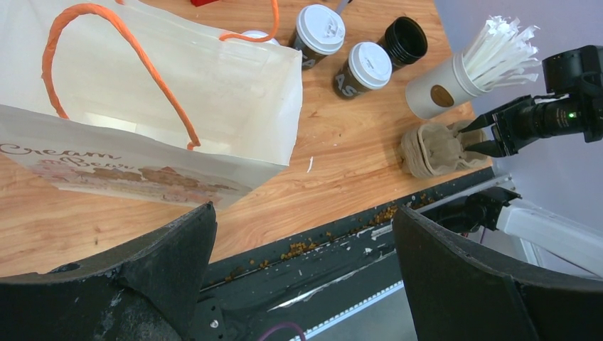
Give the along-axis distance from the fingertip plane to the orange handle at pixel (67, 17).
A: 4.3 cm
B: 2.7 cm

A

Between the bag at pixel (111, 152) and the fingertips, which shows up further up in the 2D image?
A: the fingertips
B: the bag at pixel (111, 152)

B

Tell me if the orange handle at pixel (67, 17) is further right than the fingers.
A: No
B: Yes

A

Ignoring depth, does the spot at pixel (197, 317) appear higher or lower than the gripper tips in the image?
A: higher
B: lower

B

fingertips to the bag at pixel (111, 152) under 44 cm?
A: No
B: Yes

B

